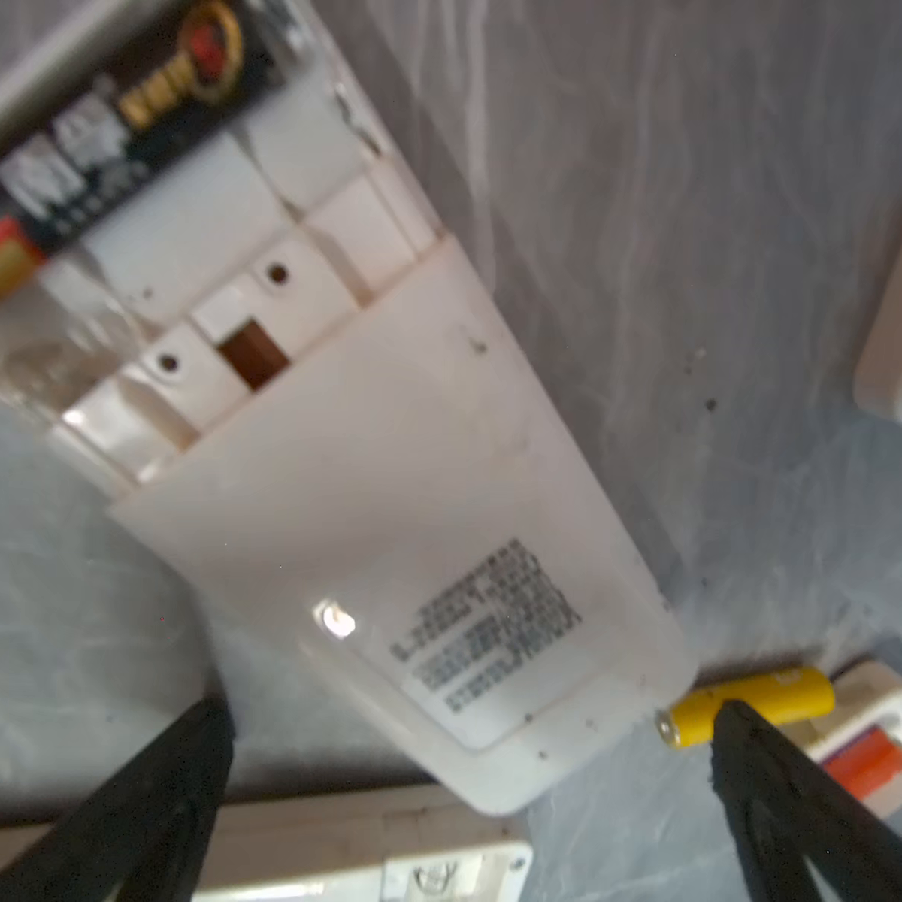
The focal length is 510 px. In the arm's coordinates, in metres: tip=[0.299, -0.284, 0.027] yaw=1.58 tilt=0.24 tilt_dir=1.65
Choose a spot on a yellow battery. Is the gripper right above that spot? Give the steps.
Yellow battery: at (793, 693)
Spot straight below the gripper: (468, 734)
Gap right in the image: about 0.081 m
Gap up in the image: about -0.017 m (measured in the arm's xy plane; from this camera angle, the point appears above the landing spot)
Image right, in the arm's axes = (cos(yaw), sin(yaw)) = (cos(1.58), sin(1.58)) = (-0.009, 1.000)
Image up, in the arm's axes = (-sin(yaw), cos(yaw)) = (-1.000, -0.009)
Move = gap right * image right + gap up * image up = 0.081 * (-0.009, 1.000) + (-0.017) * (-1.000, -0.009) = (0.016, 0.081) m
Target = tip + move = (0.299, -0.284) + (0.016, 0.081) = (0.315, -0.203) m
Length of the move = sqrt(0.016^2 + 0.081^2) = 0.083 m
Lined up (within 0.02 m)? 0.083 >= 0.02, so no
